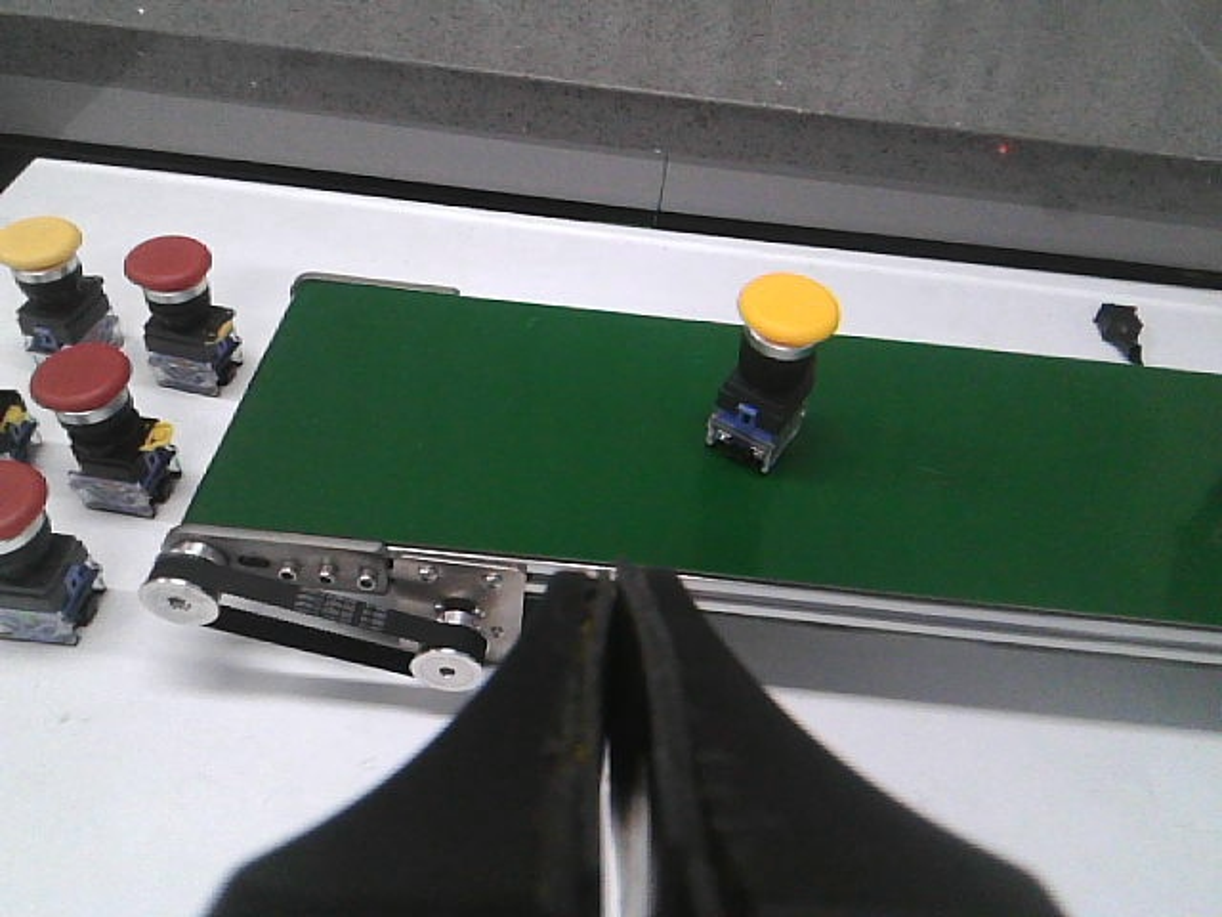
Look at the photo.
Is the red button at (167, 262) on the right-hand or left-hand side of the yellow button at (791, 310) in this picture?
left
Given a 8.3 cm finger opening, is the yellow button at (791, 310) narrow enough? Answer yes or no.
yes
